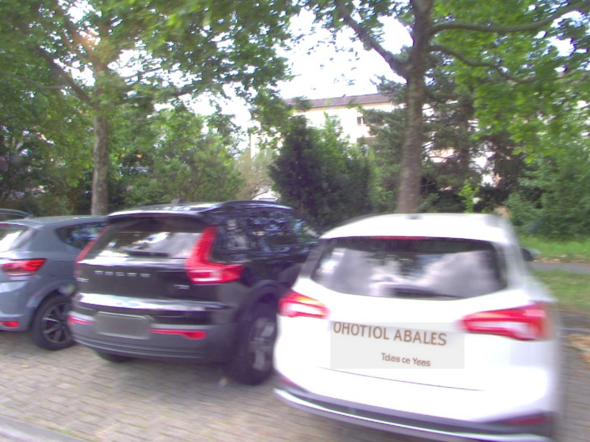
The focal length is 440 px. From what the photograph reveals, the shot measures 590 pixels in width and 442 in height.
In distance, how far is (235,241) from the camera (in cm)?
386

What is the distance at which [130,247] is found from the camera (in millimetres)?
3640

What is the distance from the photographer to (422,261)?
2610mm

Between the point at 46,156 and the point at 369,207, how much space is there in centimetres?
1857

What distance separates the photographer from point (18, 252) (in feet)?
16.0

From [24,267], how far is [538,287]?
497 cm

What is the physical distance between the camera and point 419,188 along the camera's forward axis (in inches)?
371

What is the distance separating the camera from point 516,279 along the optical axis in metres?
2.46

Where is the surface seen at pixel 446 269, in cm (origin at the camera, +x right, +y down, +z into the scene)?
(85, 26, 250)

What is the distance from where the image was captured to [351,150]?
19.4 m

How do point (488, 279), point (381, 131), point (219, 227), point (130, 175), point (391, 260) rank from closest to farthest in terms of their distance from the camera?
1. point (488, 279)
2. point (391, 260)
3. point (219, 227)
4. point (381, 131)
5. point (130, 175)

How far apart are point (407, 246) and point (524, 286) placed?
66cm

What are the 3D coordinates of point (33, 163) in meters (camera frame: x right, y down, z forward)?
(-15.32, -3.22, 25.62)

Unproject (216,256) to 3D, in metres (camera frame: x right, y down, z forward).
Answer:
(-0.66, 0.28, 3.68)

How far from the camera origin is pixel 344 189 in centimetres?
1574

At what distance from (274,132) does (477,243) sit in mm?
16186

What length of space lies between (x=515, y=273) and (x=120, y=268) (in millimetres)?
2856

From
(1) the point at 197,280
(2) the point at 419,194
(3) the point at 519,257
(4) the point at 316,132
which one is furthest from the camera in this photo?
(4) the point at 316,132

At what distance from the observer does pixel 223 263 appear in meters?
3.57

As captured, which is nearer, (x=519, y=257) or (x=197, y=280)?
(x=519, y=257)

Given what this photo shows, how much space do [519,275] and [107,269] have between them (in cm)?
305

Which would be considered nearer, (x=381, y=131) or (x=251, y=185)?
(x=381, y=131)

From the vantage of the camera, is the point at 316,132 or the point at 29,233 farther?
the point at 316,132
